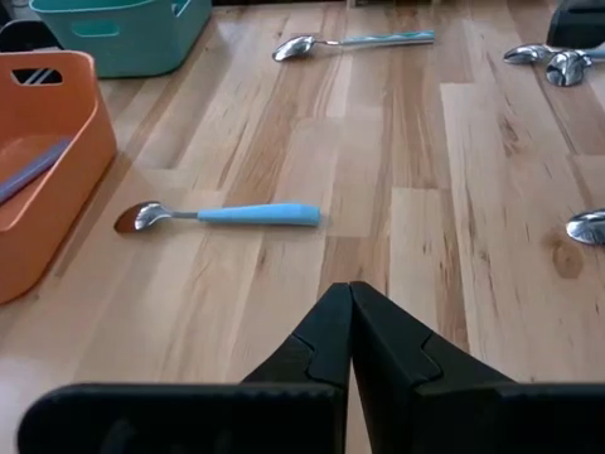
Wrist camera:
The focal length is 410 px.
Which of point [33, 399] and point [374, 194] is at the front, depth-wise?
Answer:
point [33, 399]
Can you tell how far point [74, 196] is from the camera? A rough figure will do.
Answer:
~0.31 meters
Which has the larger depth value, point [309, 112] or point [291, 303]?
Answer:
point [309, 112]
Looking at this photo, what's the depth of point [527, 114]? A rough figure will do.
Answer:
~0.34 meters
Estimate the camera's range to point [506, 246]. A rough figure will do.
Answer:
~0.26 meters
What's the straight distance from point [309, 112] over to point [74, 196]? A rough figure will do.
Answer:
~0.21 meters
